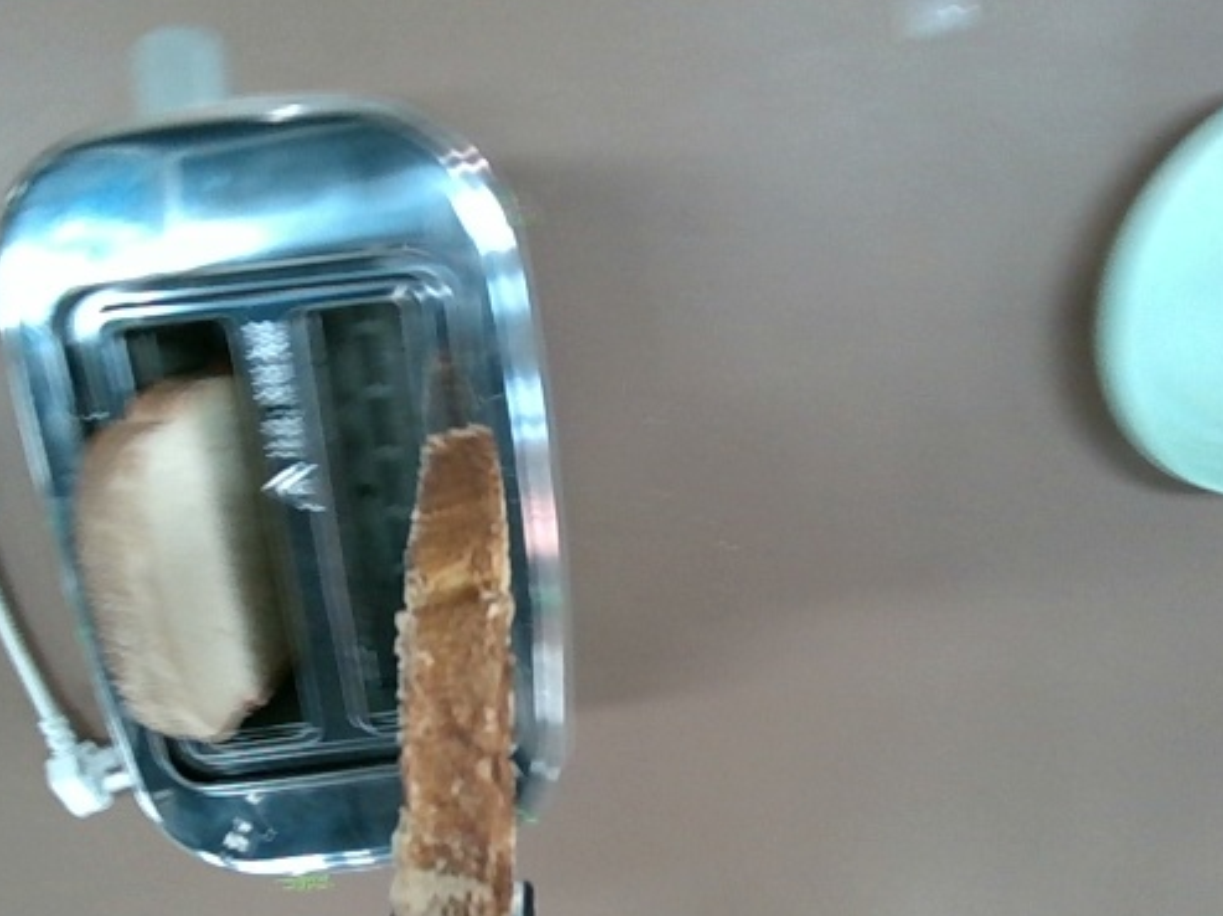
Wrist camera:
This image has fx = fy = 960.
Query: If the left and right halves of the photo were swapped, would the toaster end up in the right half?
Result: yes
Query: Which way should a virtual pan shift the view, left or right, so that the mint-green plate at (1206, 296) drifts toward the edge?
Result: left
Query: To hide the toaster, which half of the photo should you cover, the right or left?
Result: left
